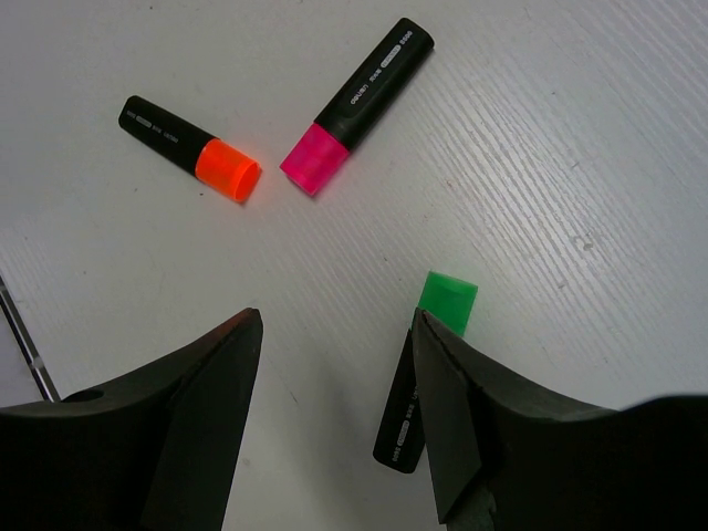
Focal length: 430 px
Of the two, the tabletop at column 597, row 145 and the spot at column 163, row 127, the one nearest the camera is the tabletop at column 597, row 145.
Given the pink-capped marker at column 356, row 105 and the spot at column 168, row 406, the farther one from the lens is the pink-capped marker at column 356, row 105.
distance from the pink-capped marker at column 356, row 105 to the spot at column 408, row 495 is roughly 0.21 m
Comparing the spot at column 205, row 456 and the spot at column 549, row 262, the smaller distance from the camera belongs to the spot at column 205, row 456.
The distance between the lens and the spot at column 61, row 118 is 0.31 m.
